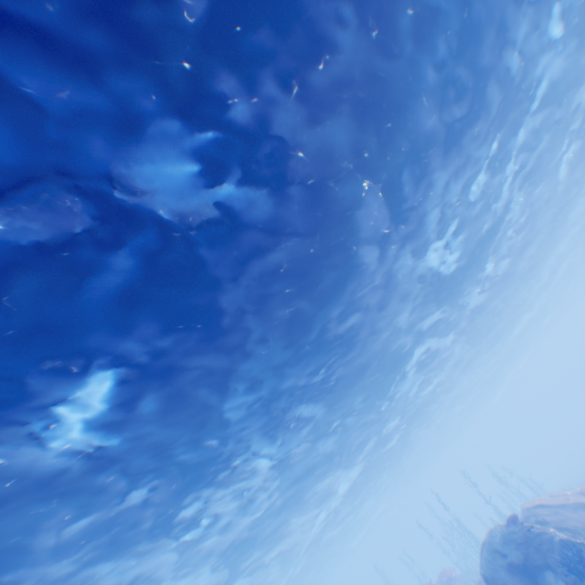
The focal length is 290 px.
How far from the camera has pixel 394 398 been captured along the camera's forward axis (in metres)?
22.5

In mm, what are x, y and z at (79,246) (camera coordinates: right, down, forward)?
(-4238, -917, 5809)

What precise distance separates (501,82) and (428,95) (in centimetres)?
427

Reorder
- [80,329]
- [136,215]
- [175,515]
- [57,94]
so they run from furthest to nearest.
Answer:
1. [175,515]
2. [80,329]
3. [136,215]
4. [57,94]

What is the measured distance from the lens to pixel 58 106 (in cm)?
471

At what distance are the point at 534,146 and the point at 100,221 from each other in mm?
19504

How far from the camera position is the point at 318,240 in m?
9.51

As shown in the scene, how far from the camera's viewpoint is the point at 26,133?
4.65 m

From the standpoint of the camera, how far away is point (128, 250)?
6.38 metres

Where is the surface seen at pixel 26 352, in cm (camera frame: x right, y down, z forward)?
(-565, 127, 622)

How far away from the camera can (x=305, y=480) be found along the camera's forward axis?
66.2 ft

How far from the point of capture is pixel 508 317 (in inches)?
1231

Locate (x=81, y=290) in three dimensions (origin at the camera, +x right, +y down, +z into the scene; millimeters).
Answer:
(-4488, -49, 6230)

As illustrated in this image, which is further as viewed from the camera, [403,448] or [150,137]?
[403,448]

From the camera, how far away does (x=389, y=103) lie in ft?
27.6

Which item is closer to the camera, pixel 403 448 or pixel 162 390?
pixel 162 390

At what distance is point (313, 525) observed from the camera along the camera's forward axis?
27.5 m

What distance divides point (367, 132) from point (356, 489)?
1321 inches

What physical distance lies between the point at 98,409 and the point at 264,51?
953 cm

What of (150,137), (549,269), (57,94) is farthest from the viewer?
(549,269)

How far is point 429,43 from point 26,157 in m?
10.0

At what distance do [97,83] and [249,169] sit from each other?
3148 mm

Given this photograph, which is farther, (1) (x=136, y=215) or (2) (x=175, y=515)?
(2) (x=175, y=515)
